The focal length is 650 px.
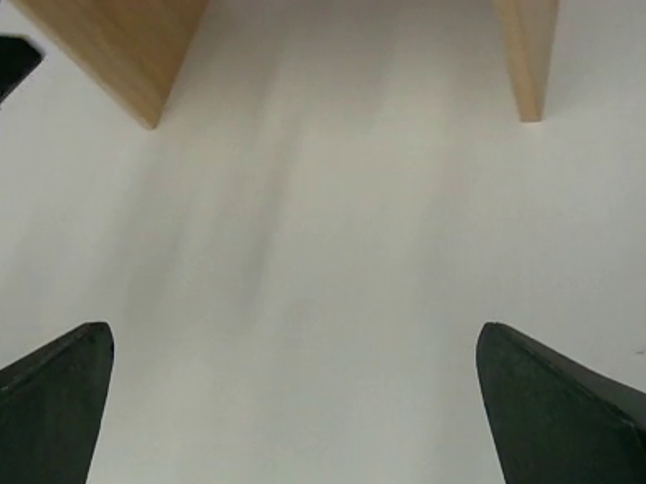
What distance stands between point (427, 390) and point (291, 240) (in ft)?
0.570

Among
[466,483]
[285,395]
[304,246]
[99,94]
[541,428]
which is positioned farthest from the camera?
[99,94]

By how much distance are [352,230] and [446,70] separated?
6.43 inches

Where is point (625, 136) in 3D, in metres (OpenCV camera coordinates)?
(0.216, -0.076, 0.471)

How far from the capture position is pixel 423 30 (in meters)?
0.589

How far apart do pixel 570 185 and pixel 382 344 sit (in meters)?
0.177

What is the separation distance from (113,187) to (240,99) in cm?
16.1

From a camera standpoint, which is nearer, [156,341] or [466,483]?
[466,483]

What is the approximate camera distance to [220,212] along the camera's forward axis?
59.0 cm

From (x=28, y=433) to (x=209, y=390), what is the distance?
42.1cm

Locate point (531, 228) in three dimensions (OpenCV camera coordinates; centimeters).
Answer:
(14.8, -0.9, 46.8)

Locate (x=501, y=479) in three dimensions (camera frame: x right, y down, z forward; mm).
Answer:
(111, 148, 403)

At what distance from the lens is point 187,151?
642mm

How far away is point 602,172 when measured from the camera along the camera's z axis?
0.465m

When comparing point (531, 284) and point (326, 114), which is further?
point (326, 114)

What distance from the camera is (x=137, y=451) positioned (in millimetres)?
514

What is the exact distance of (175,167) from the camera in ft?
2.096

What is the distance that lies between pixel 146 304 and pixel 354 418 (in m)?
0.228

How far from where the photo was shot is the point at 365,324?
1.593 ft

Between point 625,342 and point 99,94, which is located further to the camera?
point 99,94

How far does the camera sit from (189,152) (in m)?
0.639

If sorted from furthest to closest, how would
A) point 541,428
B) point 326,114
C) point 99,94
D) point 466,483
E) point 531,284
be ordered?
1. point 99,94
2. point 326,114
3. point 531,284
4. point 466,483
5. point 541,428

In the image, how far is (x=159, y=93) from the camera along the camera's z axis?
0.677 metres
